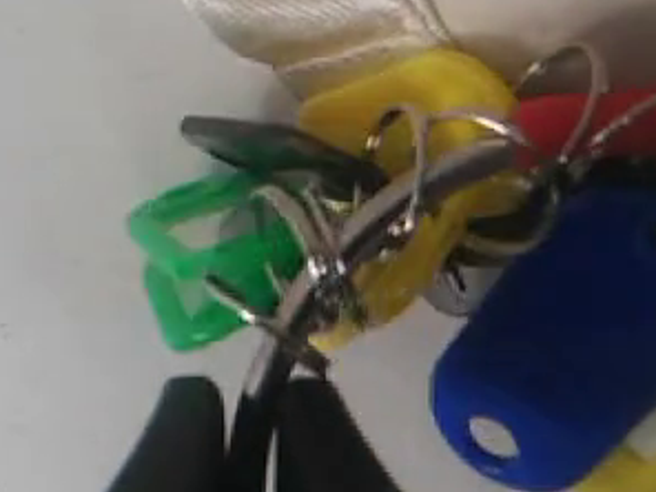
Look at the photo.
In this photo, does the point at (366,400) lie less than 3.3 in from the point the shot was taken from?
No
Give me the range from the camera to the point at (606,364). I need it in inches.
5.4 in
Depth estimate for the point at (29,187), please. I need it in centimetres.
17.6 cm
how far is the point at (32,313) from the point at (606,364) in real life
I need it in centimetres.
9.2 cm
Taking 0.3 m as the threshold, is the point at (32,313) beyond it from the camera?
No
